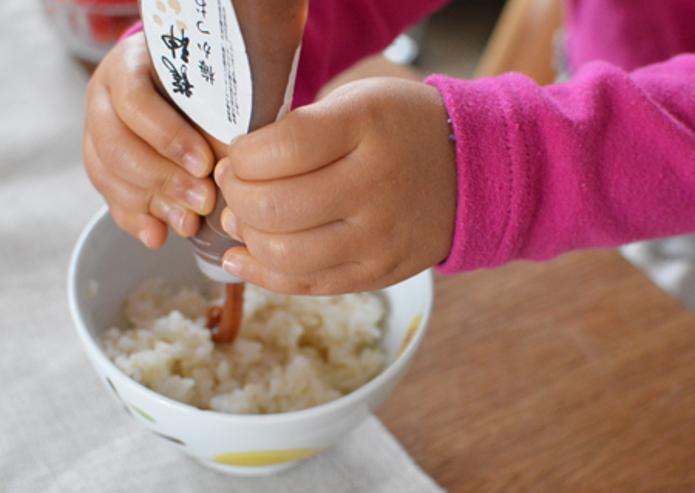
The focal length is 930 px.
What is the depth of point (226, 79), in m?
0.24
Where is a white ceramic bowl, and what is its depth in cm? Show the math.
Position in the image: (210, 428)
Edges: (71, 302), (374, 410)
Size in the image = √((374 - 71)² + (410 - 302)²) = 322 px
Real size ≈ 10.2 cm
Distance from the camera = focal length · real size / size in the image = 930 · 10.2 / 322 = 29.5 cm
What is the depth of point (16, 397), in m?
0.33
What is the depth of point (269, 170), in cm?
25.4
